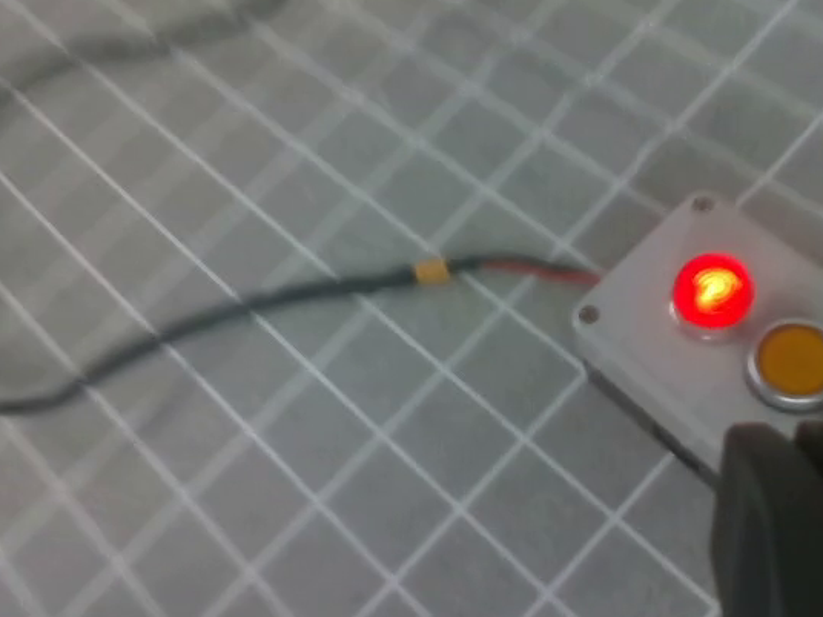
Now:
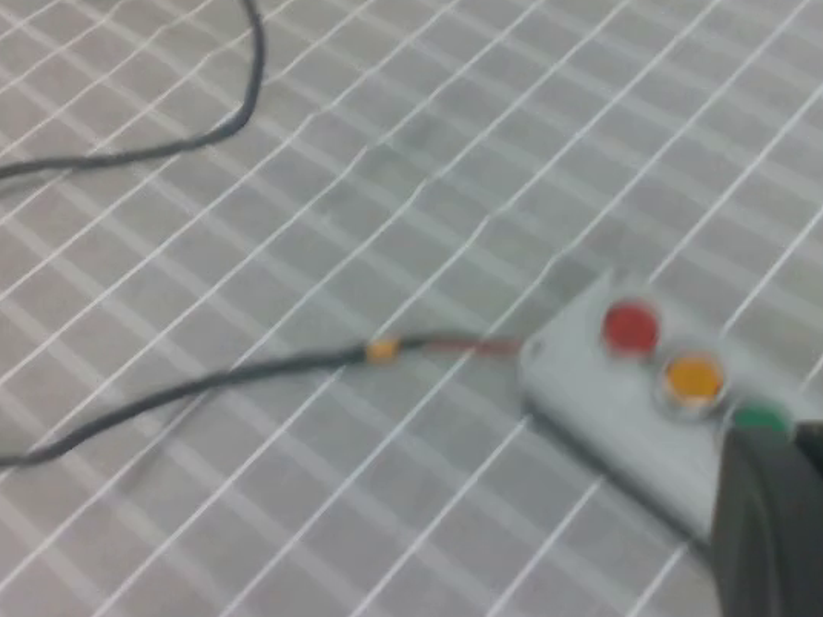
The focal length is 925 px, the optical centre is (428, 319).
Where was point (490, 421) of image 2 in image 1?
[549, 365]
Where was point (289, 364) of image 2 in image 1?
[321, 285]
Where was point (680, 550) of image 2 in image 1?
hidden
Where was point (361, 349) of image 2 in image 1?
[408, 270]
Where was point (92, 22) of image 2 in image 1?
out of view
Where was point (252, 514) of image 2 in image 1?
[274, 466]
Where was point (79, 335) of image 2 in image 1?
[99, 248]
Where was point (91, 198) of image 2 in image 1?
[116, 84]
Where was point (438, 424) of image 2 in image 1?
[491, 363]
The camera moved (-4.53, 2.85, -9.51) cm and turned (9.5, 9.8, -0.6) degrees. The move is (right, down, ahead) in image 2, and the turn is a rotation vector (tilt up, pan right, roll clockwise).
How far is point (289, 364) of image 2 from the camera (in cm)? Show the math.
In image 1: (321, 285)
Lens distortion: small
Without the rotation = (321, 285) rotated by (-9.5, -9.8, 0.6) degrees = (153, 439)
Disparity in x = 153 - 289 = -136 px
Pixels from centre = 153 - 428 = -275 px
Depth = (focal length × move right - pixels from centre × move ahead) / disparity = (925 × (-4.53) - (-275) × (-9.51)) / (-136) = (-4190.25 - 2615.25) / (-136) = -6805.5 / (-136) = 50.0 cm
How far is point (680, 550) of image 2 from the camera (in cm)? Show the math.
In image 1: hidden, so can't triangulate
Depth by eye ≈ 42.1 cm
